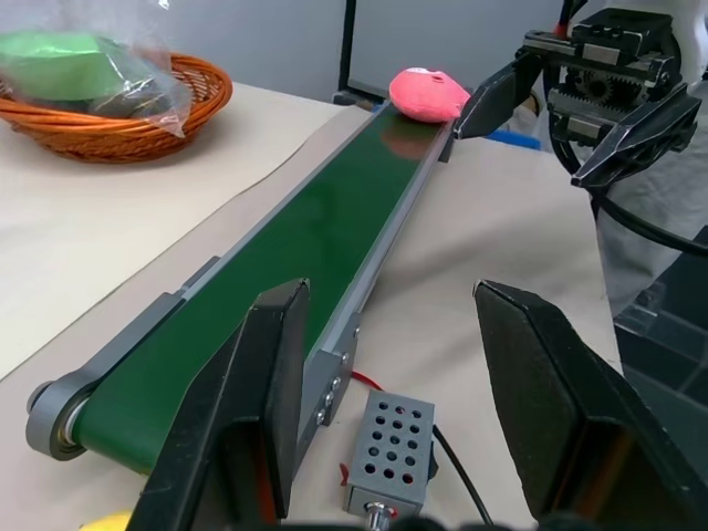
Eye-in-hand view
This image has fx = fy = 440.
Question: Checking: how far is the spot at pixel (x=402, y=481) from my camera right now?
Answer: Roughly 210 mm from the viewpoint.

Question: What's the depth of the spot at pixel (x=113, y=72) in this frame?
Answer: Estimated at 435 mm.

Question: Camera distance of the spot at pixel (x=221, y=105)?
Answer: 508 mm.

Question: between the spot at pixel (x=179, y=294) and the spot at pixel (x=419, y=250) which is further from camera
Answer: Looks like the spot at pixel (x=419, y=250).

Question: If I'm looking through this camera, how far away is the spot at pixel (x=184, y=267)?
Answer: Its depth is about 352 mm.

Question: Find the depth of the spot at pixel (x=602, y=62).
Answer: The spot at pixel (x=602, y=62) sits about 202 mm away.

